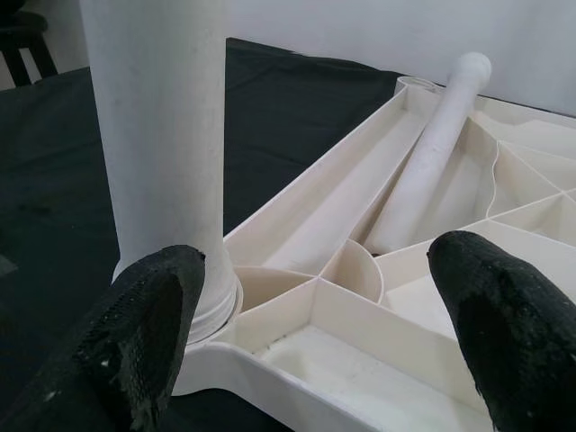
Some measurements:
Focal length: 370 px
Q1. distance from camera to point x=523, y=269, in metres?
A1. 0.072 metres.

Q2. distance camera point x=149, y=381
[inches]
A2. 2.7 inches.

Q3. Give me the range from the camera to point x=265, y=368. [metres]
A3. 0.139 metres.

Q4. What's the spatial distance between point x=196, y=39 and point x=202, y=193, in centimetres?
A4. 4.5 centimetres.

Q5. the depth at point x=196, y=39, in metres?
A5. 0.098 metres.

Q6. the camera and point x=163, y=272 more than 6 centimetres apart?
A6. Yes.

